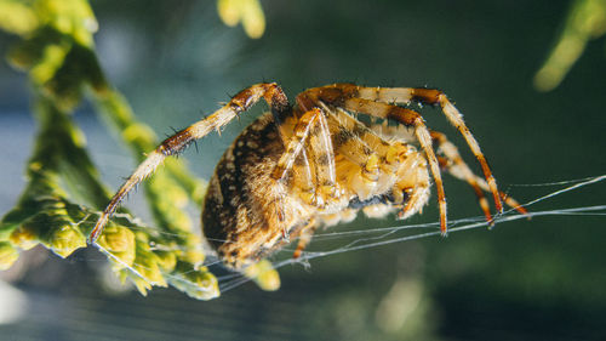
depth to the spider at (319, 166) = 0.029 m
